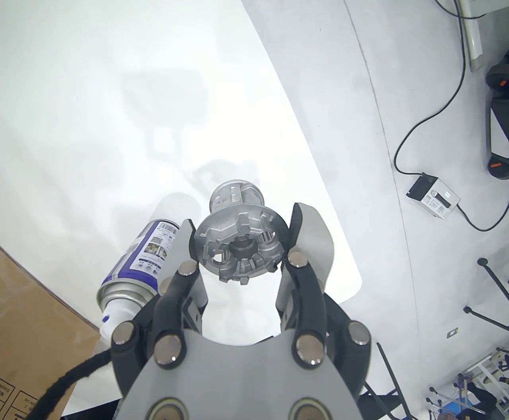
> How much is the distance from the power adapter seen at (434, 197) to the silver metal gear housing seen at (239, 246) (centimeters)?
Around 121.2 centimeters.
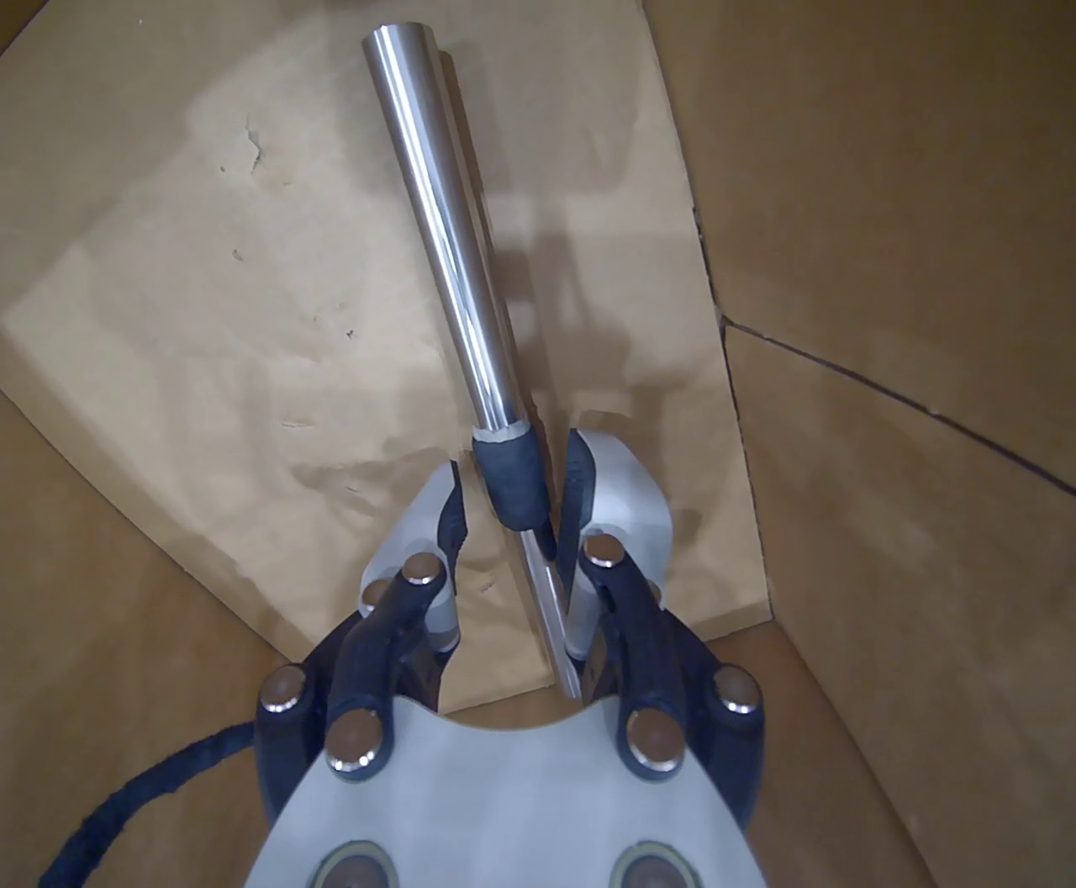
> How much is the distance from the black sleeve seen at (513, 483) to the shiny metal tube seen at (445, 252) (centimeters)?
Around 6.7 centimeters.
